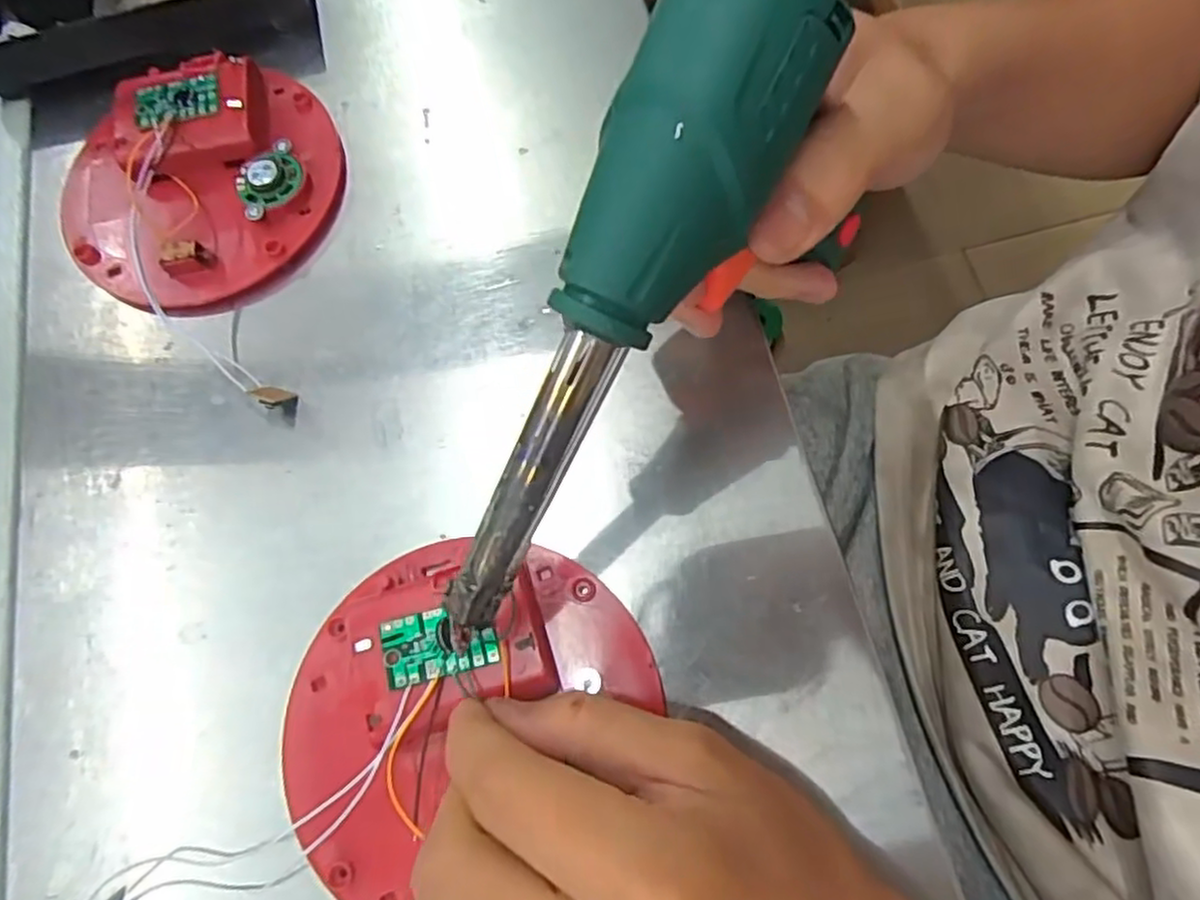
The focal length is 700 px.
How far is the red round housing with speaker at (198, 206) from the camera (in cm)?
30.0
